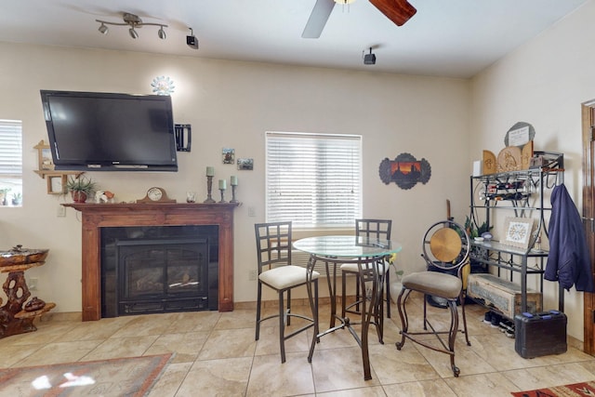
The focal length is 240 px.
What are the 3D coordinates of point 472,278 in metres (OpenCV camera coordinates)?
(1.98, 0.90, 2.72)

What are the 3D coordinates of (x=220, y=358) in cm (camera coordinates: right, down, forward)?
(-64, 133, 200)

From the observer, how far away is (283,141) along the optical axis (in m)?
3.12

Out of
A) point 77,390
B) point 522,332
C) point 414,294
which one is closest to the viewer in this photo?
point 77,390

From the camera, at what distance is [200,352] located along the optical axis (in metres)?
2.08

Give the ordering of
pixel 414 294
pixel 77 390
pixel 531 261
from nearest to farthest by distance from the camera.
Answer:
pixel 77 390 < pixel 531 261 < pixel 414 294

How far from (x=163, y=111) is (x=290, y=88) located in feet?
4.92

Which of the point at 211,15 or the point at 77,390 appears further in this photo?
the point at 211,15

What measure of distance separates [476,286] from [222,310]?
9.45ft

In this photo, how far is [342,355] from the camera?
6.65 ft

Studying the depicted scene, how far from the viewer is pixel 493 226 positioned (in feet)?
9.90

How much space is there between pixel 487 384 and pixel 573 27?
10.1ft

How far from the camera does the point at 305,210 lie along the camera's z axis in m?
3.17

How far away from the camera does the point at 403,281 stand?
2125 millimetres

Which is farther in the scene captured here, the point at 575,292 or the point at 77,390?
the point at 575,292

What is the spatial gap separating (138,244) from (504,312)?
389 centimetres

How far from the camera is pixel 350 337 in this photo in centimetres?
229

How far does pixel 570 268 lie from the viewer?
1.93 metres

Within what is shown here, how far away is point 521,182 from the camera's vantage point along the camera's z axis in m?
2.55

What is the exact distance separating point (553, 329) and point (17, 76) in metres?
5.75

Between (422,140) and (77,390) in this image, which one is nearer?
(77,390)

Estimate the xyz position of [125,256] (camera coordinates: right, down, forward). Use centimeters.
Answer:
(-198, 66, 276)

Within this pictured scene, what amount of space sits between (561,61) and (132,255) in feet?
15.8
